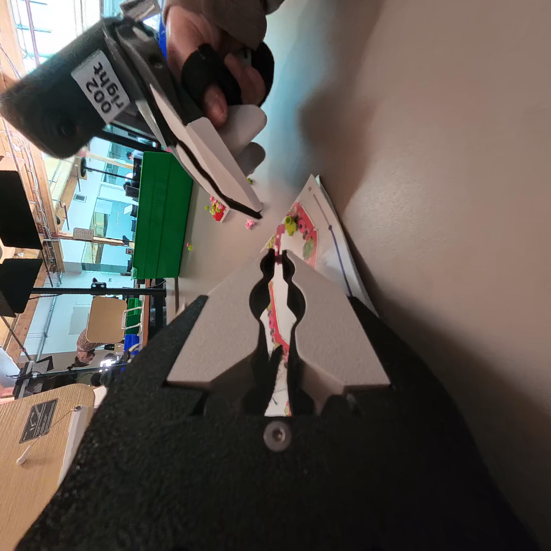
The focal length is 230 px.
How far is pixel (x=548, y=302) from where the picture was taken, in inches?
2.7 inches

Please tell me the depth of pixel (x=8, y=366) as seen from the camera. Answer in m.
3.819 meters

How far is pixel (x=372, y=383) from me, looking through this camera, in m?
0.064 meters

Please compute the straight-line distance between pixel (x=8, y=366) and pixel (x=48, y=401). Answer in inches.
210.5 inches

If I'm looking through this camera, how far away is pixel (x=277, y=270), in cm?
19.4 centimeters

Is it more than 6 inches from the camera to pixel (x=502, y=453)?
No

